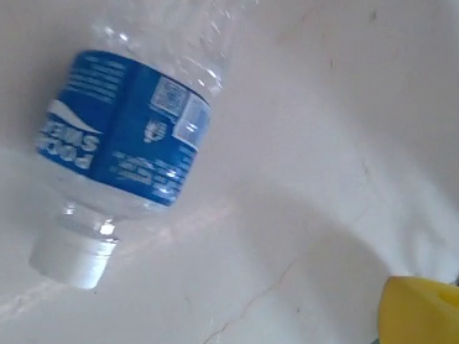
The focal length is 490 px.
Between the Pocari bottle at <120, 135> and the white cap at <71, 254>, the tinier object in reality is the white cap.
Toward the white cap at <71, 254>, the Pocari bottle must move in the image in this vertical direction: down.
